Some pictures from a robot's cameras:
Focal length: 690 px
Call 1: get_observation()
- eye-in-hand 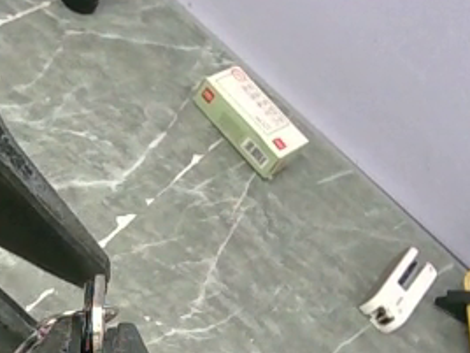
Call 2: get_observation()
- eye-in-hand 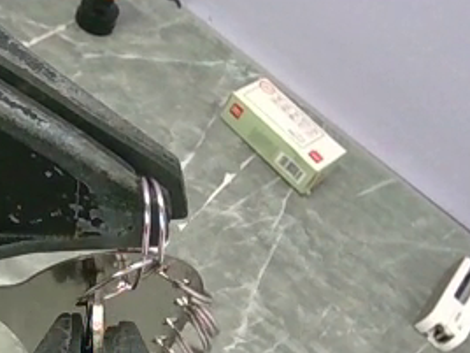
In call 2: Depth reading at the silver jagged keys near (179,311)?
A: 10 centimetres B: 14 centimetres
B
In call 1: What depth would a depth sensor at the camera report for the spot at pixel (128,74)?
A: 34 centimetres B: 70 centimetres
B
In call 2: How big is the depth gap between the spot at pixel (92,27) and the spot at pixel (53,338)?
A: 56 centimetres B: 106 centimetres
A
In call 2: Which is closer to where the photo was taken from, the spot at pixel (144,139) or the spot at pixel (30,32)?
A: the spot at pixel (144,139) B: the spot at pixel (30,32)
A
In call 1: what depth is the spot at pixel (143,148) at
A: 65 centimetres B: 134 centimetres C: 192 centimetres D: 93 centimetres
A
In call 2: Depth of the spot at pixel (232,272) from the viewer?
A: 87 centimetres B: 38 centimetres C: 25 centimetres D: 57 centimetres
D
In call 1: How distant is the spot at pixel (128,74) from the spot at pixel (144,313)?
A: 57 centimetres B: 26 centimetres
B
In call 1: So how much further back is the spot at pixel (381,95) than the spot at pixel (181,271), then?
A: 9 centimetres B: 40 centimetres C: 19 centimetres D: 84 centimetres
C
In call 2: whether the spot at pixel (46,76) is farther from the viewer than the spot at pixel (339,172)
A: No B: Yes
A
